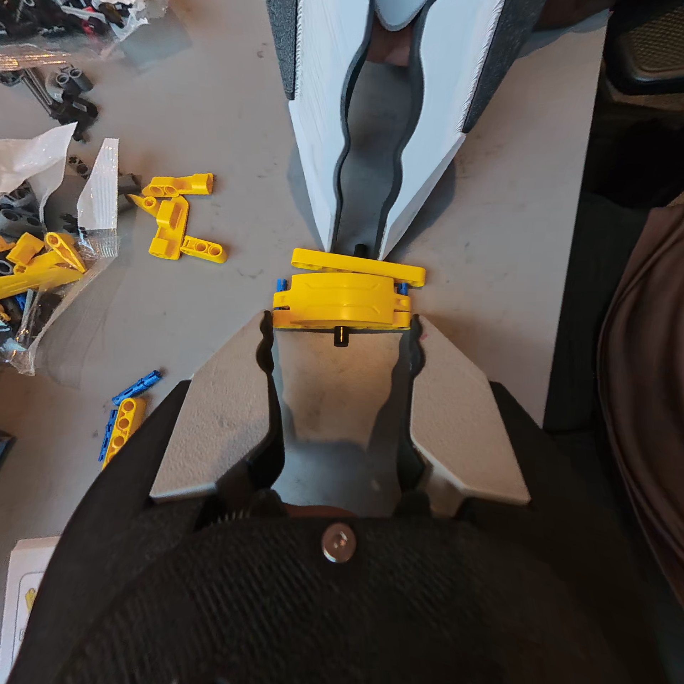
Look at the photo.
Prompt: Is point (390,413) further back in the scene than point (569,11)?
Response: nope

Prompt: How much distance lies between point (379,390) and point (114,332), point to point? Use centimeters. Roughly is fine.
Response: 14

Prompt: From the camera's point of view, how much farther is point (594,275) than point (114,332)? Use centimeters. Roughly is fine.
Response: 10

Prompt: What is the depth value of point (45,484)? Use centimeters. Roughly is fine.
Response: 14

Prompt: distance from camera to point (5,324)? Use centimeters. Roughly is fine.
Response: 13

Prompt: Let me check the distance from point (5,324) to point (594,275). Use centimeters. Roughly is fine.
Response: 40

